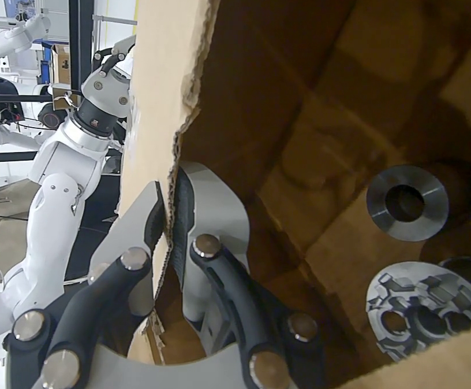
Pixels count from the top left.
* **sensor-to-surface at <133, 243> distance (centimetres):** 8.6
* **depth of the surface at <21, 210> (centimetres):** 67.5
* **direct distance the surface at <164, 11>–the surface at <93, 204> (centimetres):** 81.6
